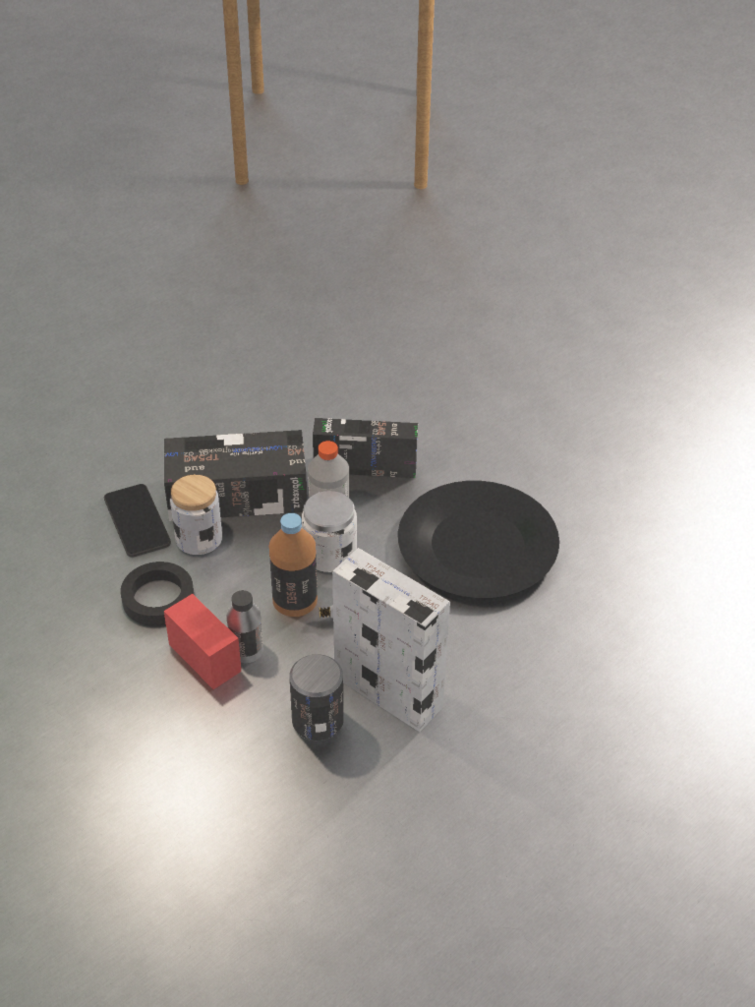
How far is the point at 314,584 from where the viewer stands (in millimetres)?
2139

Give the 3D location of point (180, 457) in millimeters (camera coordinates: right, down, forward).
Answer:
(-317, -74, 2280)

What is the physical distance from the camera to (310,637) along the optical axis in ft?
6.998

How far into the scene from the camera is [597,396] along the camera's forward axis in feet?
8.297

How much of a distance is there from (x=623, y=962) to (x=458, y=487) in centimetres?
84.5

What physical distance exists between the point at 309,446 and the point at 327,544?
0.305 meters

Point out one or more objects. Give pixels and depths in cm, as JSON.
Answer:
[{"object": "can", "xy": [317, 697], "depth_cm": 192.5}, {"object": "plate", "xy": [478, 539], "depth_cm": 227.4}]

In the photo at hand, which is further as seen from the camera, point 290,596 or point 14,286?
point 14,286

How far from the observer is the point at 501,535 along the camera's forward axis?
2.281m

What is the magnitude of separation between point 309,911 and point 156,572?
62.0 centimetres

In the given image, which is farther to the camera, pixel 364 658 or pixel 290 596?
pixel 290 596

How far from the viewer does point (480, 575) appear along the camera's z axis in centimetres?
221.9

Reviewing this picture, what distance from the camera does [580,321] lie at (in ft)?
8.802

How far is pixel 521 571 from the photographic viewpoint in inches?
87.33

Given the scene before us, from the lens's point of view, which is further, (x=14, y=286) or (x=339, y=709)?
(x=14, y=286)

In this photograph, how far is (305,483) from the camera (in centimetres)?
227.3

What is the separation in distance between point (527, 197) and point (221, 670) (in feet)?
4.570

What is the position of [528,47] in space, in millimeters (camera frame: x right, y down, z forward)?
(366, -1107, 3438)
